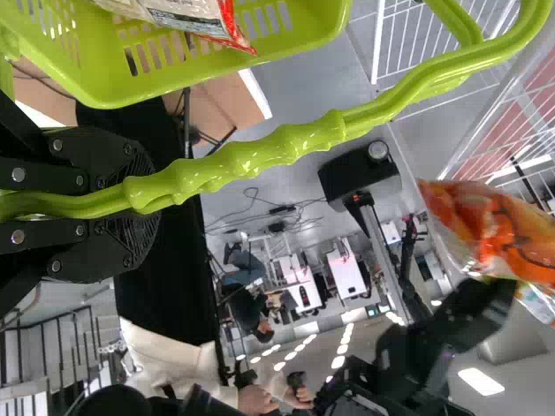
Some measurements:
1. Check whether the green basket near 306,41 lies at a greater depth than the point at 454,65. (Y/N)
Y
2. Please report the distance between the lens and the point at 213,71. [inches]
about 13.5 in
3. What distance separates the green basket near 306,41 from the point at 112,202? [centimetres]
about 26.0 cm
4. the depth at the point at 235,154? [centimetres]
about 14.6 cm
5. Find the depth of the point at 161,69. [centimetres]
about 34.5 cm
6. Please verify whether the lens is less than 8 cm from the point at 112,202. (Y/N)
N
